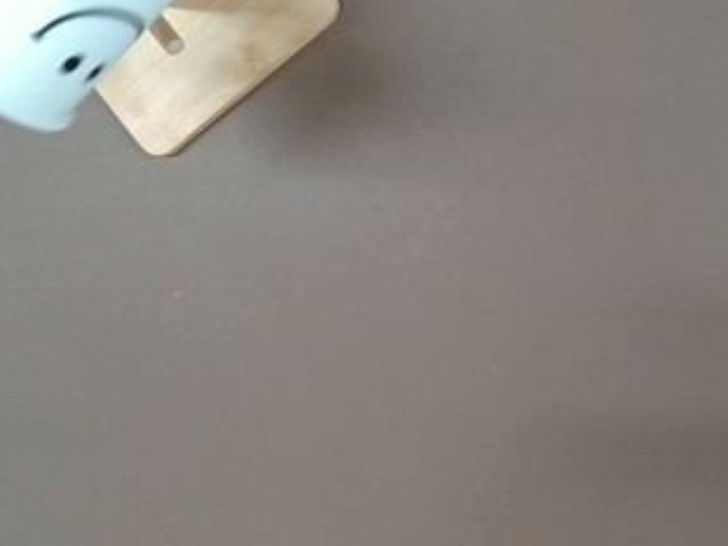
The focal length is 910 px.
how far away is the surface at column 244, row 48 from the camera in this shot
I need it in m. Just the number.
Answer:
0.608
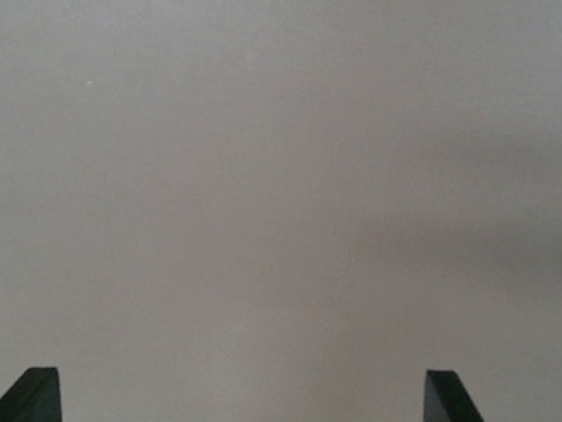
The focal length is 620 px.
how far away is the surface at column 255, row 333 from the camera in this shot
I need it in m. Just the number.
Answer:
0.671
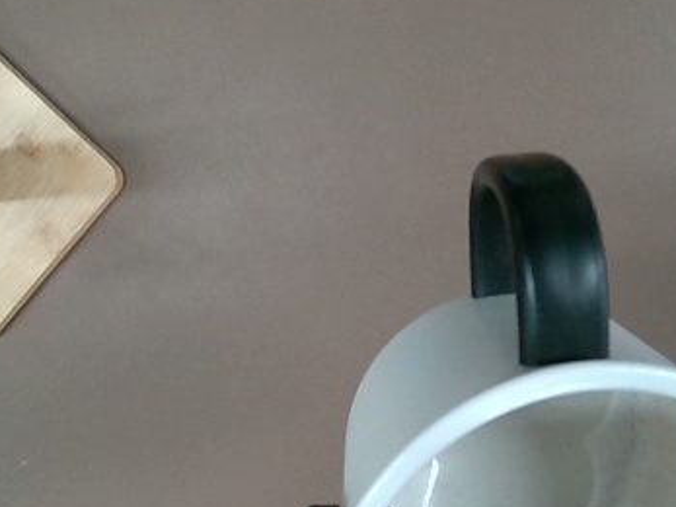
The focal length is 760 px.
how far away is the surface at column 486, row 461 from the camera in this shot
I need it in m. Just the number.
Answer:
0.209
